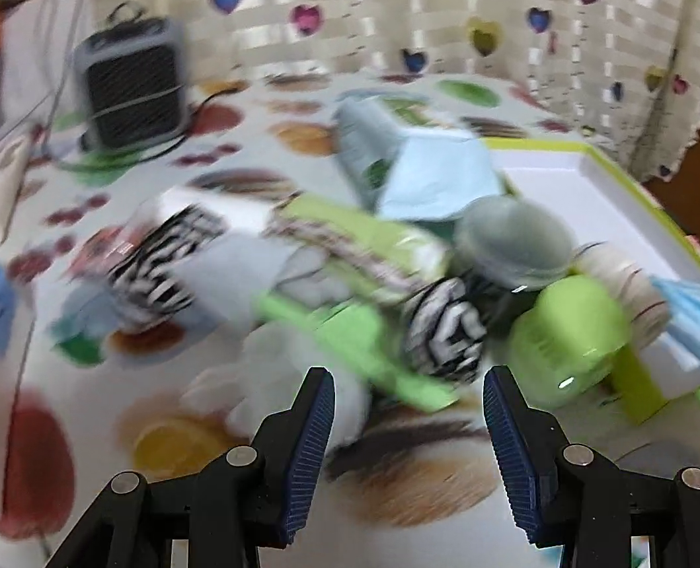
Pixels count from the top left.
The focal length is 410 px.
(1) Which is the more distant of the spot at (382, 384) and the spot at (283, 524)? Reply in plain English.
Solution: The spot at (382, 384).
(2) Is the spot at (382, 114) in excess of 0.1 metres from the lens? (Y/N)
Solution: Y
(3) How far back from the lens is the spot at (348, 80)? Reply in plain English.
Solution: The depth is 0.536 metres.
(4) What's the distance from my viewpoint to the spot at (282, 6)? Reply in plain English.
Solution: Approximately 0.478 metres.
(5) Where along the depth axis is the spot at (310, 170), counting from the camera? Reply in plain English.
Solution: 0.355 metres.
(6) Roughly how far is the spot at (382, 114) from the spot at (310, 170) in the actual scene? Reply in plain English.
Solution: They're about 0.089 metres apart.
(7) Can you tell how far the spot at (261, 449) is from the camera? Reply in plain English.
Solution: It's roughly 0.085 metres from the lens.
